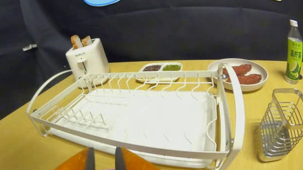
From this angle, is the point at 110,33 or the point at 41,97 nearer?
the point at 41,97

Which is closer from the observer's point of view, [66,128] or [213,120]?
[66,128]

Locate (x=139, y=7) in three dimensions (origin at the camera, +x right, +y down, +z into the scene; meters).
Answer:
(-0.031, -0.400, 0.662)

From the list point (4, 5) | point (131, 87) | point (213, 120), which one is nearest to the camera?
point (213, 120)

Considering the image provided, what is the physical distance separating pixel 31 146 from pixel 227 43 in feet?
2.72

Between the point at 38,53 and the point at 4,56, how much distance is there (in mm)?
230

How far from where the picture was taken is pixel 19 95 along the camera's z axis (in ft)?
2.44

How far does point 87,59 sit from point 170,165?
17.83 inches

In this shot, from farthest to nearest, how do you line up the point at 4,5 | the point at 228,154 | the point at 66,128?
the point at 4,5
the point at 66,128
the point at 228,154

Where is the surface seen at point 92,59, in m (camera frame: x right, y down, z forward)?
(-0.199, -0.103, 0.521)

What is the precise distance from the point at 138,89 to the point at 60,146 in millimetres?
293

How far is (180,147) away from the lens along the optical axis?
0.26m

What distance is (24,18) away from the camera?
713 mm

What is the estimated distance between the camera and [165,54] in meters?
0.75

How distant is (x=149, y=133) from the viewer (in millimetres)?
301

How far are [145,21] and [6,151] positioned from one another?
30.35 inches

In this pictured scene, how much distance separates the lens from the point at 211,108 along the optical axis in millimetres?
350

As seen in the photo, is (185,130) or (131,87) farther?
(131,87)

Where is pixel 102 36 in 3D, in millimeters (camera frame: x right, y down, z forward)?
(-241, -291, 769)

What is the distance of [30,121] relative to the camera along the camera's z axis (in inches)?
15.29

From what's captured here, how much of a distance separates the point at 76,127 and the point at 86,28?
0.66m

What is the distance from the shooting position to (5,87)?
652mm

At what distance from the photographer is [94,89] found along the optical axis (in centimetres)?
54.3
